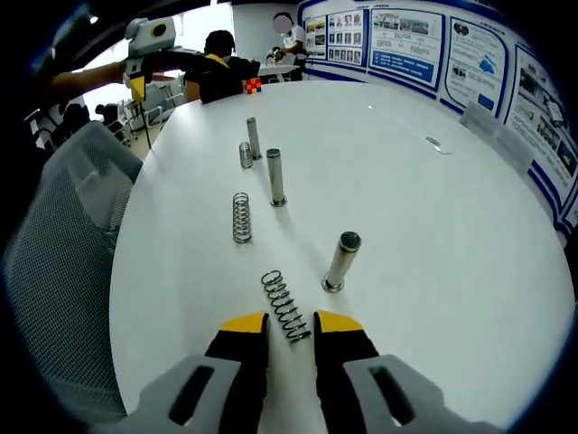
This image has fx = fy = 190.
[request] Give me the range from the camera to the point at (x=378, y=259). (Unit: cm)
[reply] 14.7 cm
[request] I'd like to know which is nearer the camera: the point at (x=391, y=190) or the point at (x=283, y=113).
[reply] The point at (x=391, y=190)
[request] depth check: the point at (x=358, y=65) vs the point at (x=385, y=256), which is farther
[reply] The point at (x=358, y=65)
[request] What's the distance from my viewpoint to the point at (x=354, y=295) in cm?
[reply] 12.9 cm
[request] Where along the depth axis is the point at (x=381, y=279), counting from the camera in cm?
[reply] 13.5 cm
